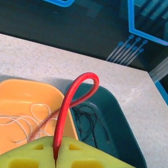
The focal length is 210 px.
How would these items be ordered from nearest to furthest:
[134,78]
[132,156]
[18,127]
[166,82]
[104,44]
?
[18,127]
[132,156]
[104,44]
[134,78]
[166,82]

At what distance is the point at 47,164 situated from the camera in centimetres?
6.8

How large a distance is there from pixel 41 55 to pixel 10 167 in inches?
22.57

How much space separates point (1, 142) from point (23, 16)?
357 mm

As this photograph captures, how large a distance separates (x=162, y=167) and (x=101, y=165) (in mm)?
612

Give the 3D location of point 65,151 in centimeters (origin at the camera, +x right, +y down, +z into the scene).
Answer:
(-0.7, 2.5, 7.7)

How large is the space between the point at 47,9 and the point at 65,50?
0.174 metres

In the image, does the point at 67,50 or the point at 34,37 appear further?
the point at 67,50

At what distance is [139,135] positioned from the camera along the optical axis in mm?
643

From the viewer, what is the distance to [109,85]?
72.5cm

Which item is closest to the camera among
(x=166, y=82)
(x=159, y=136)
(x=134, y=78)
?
(x=159, y=136)

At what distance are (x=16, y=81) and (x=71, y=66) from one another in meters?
0.281

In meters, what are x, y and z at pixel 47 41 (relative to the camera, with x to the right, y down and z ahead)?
(-0.119, -0.139, 0.664)

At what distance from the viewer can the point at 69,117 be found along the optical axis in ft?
1.451

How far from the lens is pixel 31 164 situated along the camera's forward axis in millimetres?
71

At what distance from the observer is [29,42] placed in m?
0.623

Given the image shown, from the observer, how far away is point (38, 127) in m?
0.452

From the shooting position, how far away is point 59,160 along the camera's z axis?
70 millimetres

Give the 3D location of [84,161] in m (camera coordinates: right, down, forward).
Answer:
(0.000, 0.026, 0.073)

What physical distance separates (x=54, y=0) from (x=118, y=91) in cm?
36.8

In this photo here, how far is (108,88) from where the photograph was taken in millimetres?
707

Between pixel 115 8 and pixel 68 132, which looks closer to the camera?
pixel 68 132

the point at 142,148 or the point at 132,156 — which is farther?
the point at 142,148
